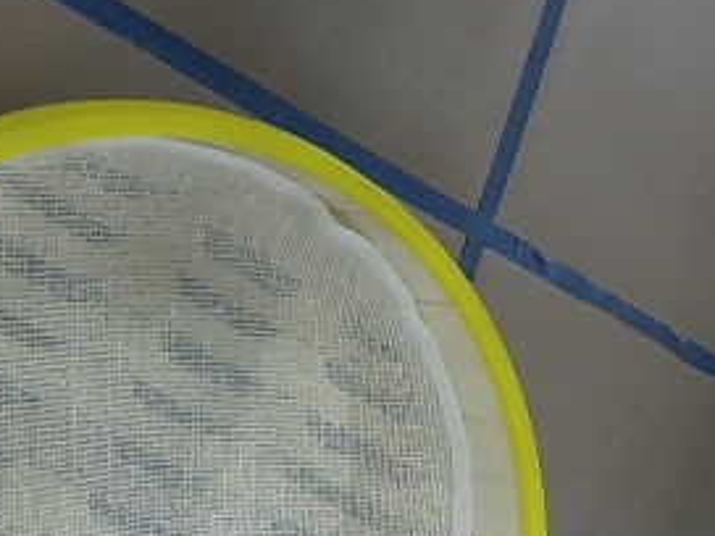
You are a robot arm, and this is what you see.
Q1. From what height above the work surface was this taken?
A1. 34 centimeters.

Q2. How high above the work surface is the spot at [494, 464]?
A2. 11 centimeters.

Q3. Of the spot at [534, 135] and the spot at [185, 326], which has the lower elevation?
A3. The spot at [534, 135].

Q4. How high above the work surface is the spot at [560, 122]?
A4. 0 centimeters.

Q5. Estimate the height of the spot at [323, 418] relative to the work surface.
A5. 9 centimeters.

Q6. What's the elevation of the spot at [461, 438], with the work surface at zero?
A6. 11 centimeters.

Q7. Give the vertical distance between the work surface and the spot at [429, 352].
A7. 11 centimeters.

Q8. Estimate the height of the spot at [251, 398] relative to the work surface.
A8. 9 centimeters.

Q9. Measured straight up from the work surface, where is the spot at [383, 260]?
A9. 11 centimeters.

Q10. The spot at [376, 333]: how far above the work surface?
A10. 10 centimeters.

